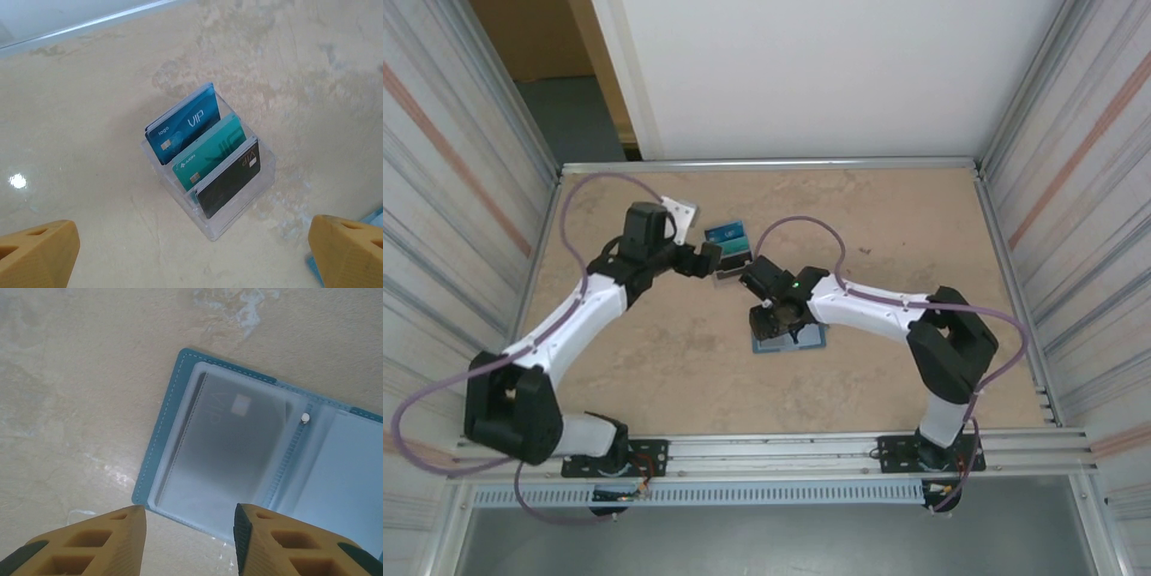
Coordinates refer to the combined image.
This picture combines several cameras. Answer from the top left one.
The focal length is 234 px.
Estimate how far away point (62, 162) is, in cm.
29.1
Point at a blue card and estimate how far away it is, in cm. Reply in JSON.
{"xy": [185, 122], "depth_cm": 24.5}
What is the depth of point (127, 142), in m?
0.303
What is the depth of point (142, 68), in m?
0.355
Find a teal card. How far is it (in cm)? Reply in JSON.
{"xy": [209, 157], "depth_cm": 24.4}
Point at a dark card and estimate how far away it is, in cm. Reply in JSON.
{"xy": [230, 180], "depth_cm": 24.4}
